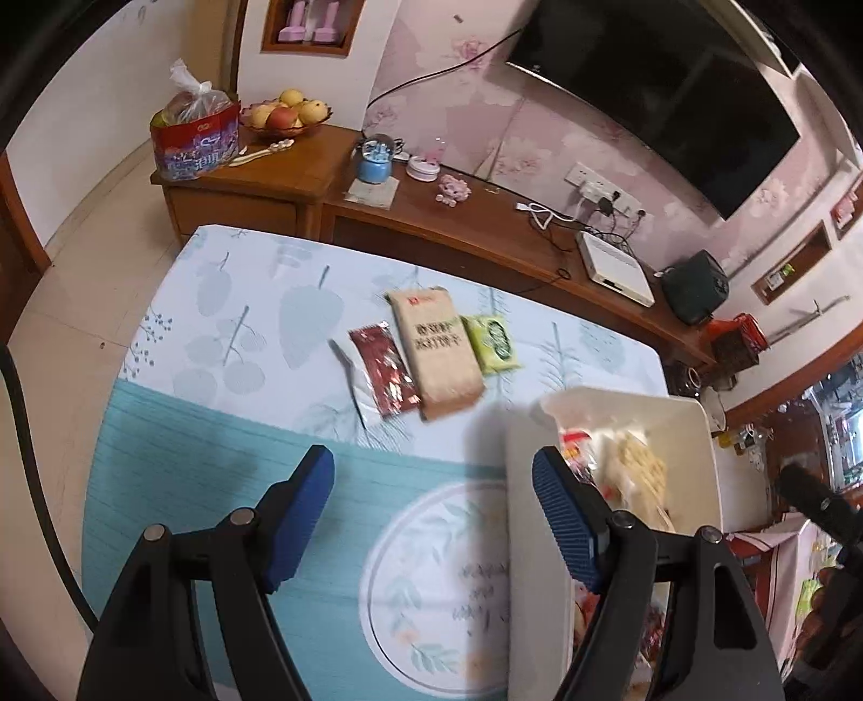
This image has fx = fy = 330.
Prompt: Reading the picture upward from its lower edge, which comes last, the snow globe or the tan pack at (x=440, y=354)?
Response: the snow globe

Prompt: If pixels are streamed from the bottom row upward, does the snow globe arrive before the small green pack at (x=494, y=345)?
Response: no

Prompt: A robot ignoring depth compares the image sizes of the snow globe and the small green pack at (x=494, y=345). Would it overestimate or underestimate the true size of the snow globe relative to the small green pack at (x=494, y=345)?
Response: underestimate

Prompt: Were both items moved onto the same ray from the camera without changing their distances, which would be the occluder, the snow globe or the small green pack at (x=494, y=345)?
Response: the small green pack

Prompt: Nudging the fruit bowl at (x=286, y=116) so it sits further from the image's vertical centre line means moving it which way, right or left?
Response: left

